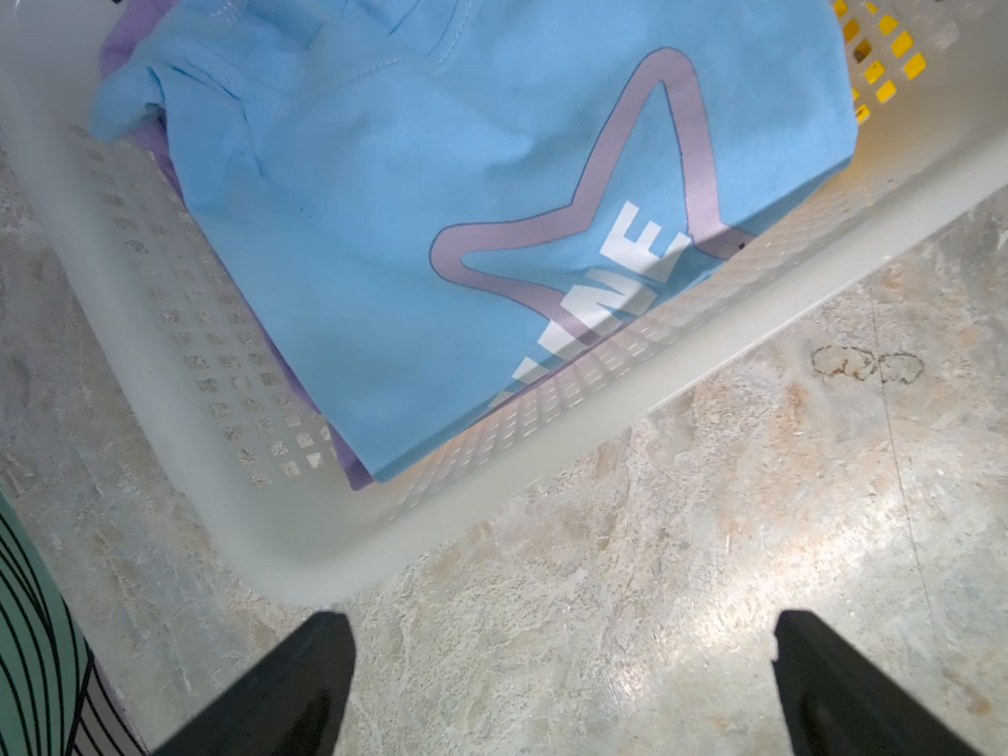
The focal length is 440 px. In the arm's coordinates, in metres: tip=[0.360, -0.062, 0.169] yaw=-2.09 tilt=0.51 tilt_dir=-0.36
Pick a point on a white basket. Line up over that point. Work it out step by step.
White basket: pixel (321, 562)
Where the gripper would land: (588, 482)
Gap right in the picture ≈ -0.093 m
Gap up in the picture ≈ -0.009 m
Picture right, in the arm's axes = (cos(yaw), sin(yaw)) = (cos(-2.09), sin(-2.09)) = (-0.496, -0.868)
Picture up, in the arm's axes = (-sin(yaw), cos(yaw)) = (0.868, -0.496)
Move = gap right × picture right + gap up × picture up = -0.093 × (-0.496, -0.868) + (-0.009) × (0.868, -0.496) = (0.038, 0.085) m
New position = tip + move = (0.360, -0.062) + (0.038, 0.085) = (0.398, 0.023) m
Distance to move = √(0.038² + 0.085²) = 0.093 m
Already lined up (within 0.02 m)? 0.093 ≥ 0.02, so no
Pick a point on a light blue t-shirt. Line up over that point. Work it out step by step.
Light blue t-shirt: pixel (450, 186)
Where the gripper would land: (588, 482)
Gap right in the picture ≈ -0.056 m
Gap up in the picture ≈ 0.132 m
Picture right, in the arm's axes = (cos(yaw), sin(yaw)) = (cos(-2.09), sin(-2.09)) = (-0.496, -0.868)
Picture up, in the arm's axes = (-sin(yaw), cos(yaw)) = (0.868, -0.496)
Move = gap right × picture right + gap up × picture up = -0.056 × (-0.496, -0.868) + 0.132 × (0.868, -0.496) = (0.142, -0.017) m
New position = tip + move = (0.360, -0.062) + (0.142, -0.017) = (0.502, -0.079) m
Distance to move = √(0.142² + (-0.017)²) = 0.143 m
Already lined up (within 0.02 m)? 0.143 ≥ 0.02, so no
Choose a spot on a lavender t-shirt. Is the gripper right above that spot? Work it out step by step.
Lavender t-shirt: pixel (123, 48)
Where the gripper would land: (588, 482)
Gap right in the picture ≈ -0.187 m
Gap up in the picture ≈ 0.182 m
Picture right, in the arm's axes = (cos(yaw), sin(yaw)) = (cos(-2.09), sin(-2.09)) = (-0.496, -0.868)
Picture up, in the arm's axes = (-sin(yaw), cos(yaw)) = (0.868, -0.496)
Move = gap right × picture right + gap up × picture up = -0.187 × (-0.496, -0.868) + 0.182 × (0.868, -0.496) = (0.251, 0.072) m
New position = tip + move = (0.360, -0.062) + (0.251, 0.072) = (0.611, 0.010) m
Distance to move = √(0.251² + 0.072²) = 0.261 m
Lined up (within 0.02 m)? 0.261 ≥ 0.02, so no
